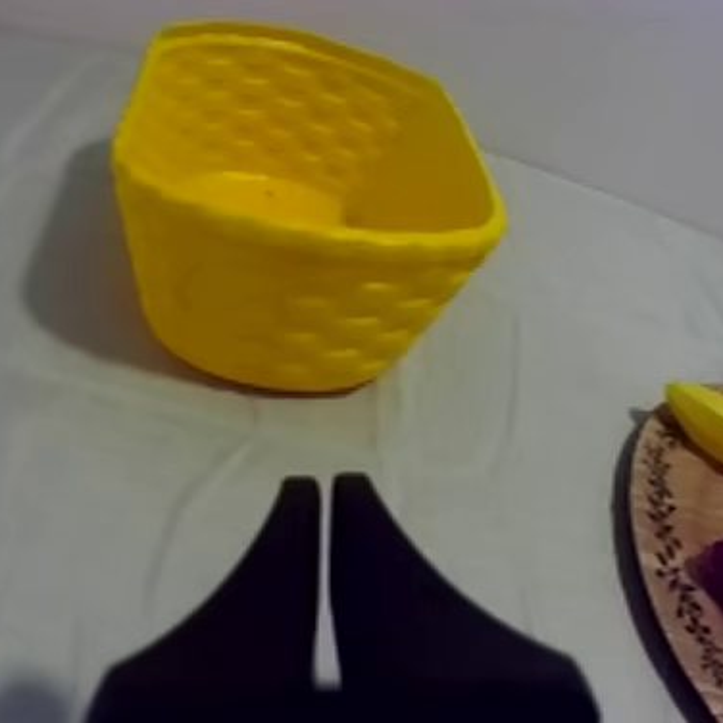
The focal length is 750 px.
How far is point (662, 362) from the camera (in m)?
0.517
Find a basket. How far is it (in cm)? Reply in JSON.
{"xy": [325, 249], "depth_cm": 30.7}
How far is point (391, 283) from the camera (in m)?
0.333
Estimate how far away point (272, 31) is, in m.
0.454
